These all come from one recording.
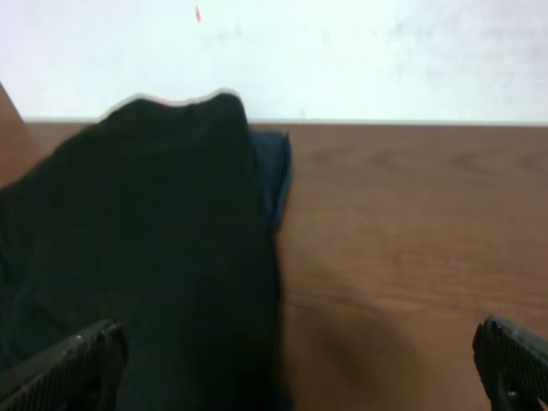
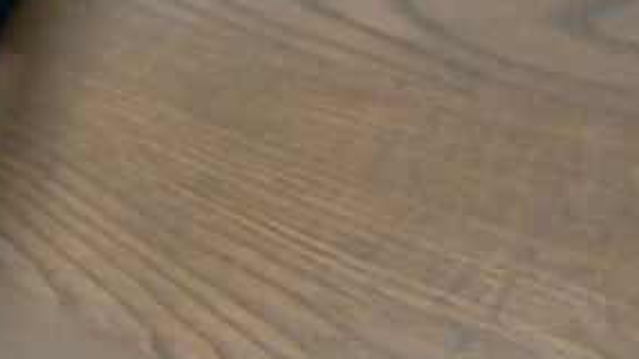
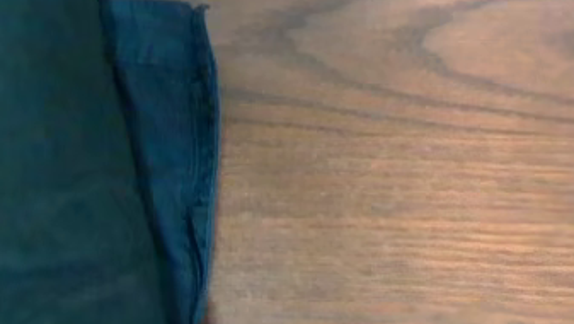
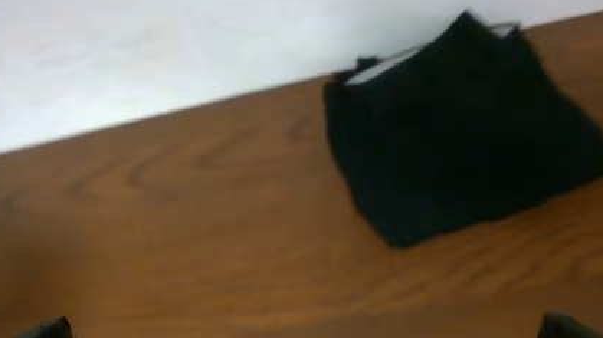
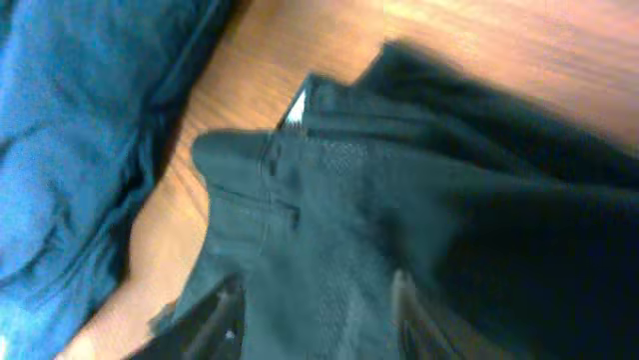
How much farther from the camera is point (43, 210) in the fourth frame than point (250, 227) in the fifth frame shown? 449 millimetres.
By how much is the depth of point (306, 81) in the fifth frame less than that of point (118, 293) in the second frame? 218 millimetres.
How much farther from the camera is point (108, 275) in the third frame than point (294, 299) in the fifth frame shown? 60 millimetres.
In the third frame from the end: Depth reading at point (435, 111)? Roughly 344 millimetres.
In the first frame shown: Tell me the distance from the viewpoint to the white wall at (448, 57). Roughly 509 millimetres.
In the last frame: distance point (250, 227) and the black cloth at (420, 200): Roughly 118 millimetres.
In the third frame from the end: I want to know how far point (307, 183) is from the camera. Roughly 331 millimetres.
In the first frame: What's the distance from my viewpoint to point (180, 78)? Roughly 587 millimetres.
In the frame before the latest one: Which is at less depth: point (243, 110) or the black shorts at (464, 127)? The black shorts at (464, 127).
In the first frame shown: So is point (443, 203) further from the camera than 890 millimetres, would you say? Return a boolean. False
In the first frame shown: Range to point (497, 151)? Roughly 514 millimetres.
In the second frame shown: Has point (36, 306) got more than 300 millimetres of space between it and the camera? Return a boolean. True
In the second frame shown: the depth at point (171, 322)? Roughly 421 millimetres.
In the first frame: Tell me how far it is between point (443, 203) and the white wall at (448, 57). Roughly 222 millimetres.
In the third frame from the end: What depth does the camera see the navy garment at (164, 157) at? Roughly 281 millimetres.
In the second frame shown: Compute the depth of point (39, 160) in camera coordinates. Roughly 525 millimetres.
